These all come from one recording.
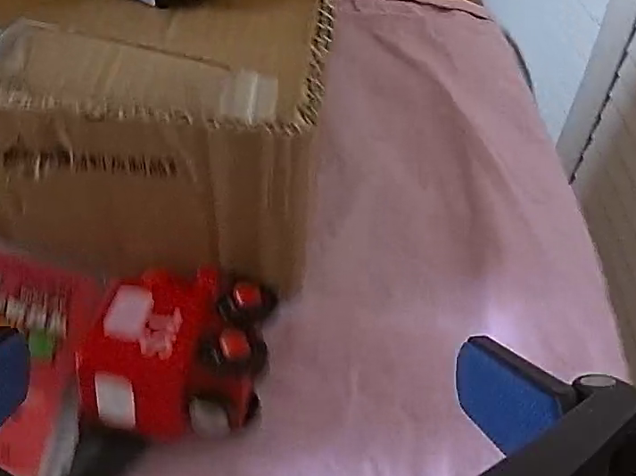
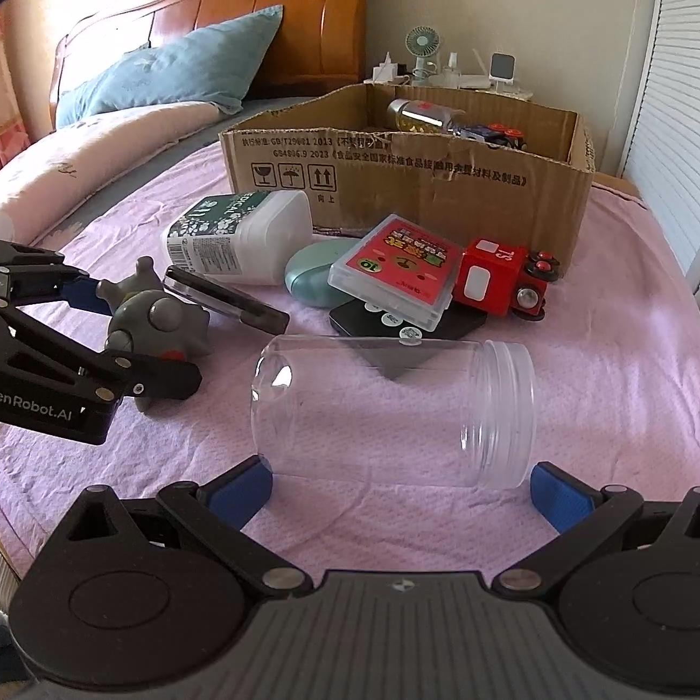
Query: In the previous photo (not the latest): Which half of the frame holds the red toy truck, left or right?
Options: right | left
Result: left
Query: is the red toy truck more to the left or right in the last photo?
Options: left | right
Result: right
